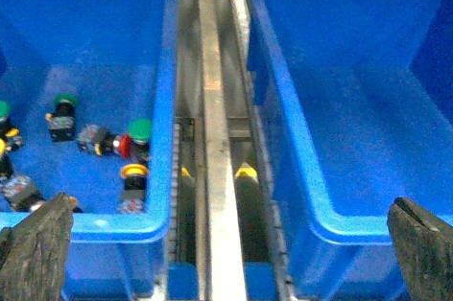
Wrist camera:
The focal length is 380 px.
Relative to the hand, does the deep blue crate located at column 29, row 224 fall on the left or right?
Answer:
My answer: left.
